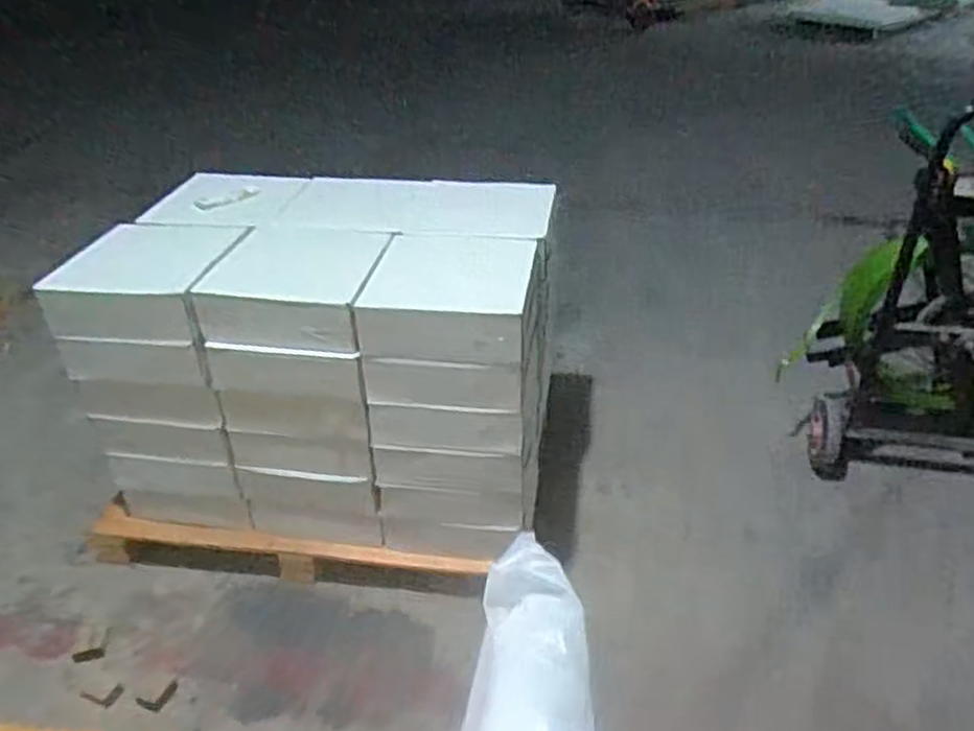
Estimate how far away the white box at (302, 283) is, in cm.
157.0
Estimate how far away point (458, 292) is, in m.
1.48
